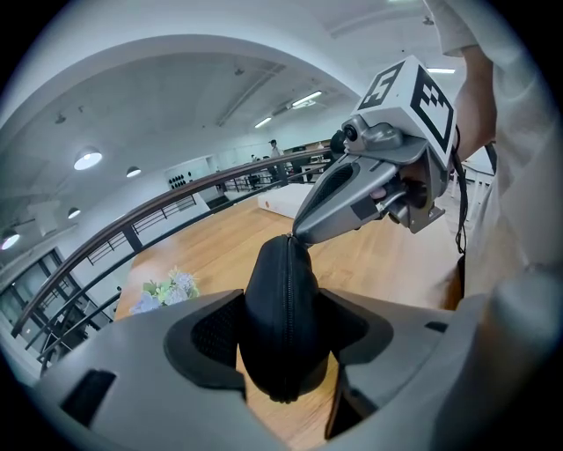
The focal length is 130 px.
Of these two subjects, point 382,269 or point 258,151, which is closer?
point 382,269

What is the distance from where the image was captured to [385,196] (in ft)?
0.32

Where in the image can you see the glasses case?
[284, 326]

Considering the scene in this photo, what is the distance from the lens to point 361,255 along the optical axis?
10.44 inches

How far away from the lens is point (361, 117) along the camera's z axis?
0.311 ft

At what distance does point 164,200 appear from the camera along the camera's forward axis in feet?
2.08

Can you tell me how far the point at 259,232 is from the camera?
452 mm

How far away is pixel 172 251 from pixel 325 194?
1.988ft

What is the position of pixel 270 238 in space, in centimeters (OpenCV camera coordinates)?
(-2.9, 4.1, 40.4)

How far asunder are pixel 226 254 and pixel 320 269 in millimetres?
268

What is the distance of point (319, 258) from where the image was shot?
0.29 m

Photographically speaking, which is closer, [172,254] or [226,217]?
[172,254]

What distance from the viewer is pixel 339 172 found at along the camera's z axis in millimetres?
133

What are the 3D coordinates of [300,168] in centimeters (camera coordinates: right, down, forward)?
(42.7, -118.6, 265.0)

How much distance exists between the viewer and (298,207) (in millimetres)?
439

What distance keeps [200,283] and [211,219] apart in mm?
469

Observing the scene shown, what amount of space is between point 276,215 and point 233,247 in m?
0.23

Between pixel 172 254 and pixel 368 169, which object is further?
pixel 172 254
